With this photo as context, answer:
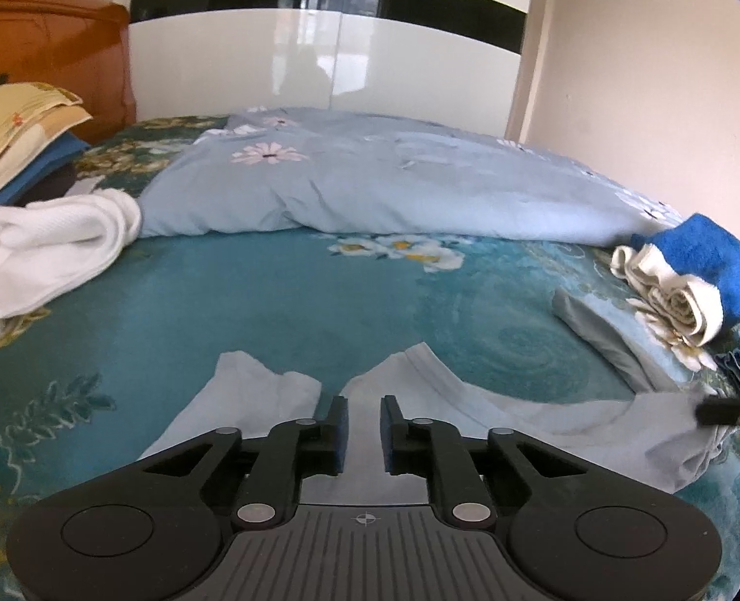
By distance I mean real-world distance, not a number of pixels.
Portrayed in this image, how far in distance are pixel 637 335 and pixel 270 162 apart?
1.759 ft

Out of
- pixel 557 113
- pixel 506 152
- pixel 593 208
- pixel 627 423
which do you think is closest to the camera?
pixel 627 423

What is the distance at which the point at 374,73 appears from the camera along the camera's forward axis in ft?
5.276

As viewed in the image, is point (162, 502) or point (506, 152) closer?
point (162, 502)

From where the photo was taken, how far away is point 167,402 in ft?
0.692

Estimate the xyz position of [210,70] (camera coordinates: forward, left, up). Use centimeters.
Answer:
(137.5, 76.2, 113.2)

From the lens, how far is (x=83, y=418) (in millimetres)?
181

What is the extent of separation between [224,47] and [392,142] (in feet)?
4.189

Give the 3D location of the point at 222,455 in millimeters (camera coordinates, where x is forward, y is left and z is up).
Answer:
(76, 35, -37)

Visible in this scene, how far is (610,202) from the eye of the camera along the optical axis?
2.331ft

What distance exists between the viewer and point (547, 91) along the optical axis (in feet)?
9.236

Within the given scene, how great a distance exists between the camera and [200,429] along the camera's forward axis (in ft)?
0.623

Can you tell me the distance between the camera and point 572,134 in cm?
260.5

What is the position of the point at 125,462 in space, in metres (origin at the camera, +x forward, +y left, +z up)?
(0.165, 0.147, -0.094)

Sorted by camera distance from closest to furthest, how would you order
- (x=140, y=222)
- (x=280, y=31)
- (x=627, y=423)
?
1. (x=627, y=423)
2. (x=140, y=222)
3. (x=280, y=31)

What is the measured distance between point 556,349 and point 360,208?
0.290 meters

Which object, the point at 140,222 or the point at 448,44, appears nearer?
the point at 140,222

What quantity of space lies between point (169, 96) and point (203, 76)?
7.54 inches

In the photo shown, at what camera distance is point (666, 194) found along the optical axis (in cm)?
177.1

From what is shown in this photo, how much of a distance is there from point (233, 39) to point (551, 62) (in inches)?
116.14

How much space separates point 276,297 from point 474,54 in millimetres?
2001

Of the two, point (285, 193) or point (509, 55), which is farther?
point (509, 55)

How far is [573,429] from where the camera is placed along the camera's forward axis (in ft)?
0.707
